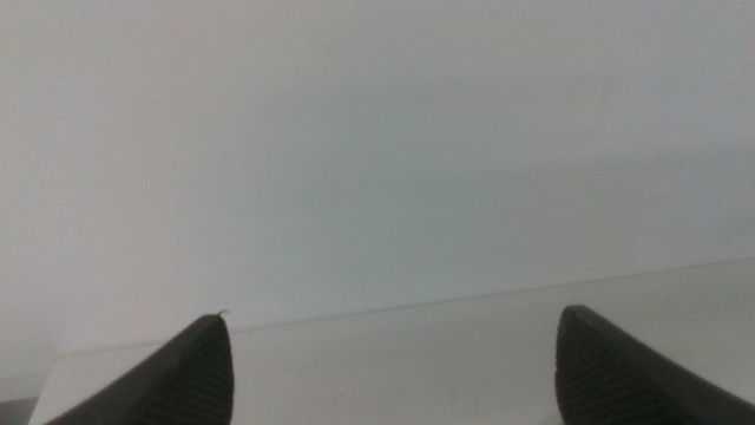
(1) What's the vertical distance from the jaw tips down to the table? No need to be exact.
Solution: 34 cm
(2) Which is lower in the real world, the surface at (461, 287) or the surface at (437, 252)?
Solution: the surface at (461, 287)
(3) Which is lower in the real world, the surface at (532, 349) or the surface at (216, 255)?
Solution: the surface at (532, 349)
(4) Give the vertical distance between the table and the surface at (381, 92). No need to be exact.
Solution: 27 cm
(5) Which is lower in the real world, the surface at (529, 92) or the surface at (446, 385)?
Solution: the surface at (446, 385)
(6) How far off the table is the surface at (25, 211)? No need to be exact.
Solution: 18 cm
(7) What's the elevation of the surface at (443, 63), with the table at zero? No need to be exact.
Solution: 30 cm
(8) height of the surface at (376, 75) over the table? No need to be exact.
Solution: 29 cm
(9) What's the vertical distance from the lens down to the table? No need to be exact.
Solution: 42 cm
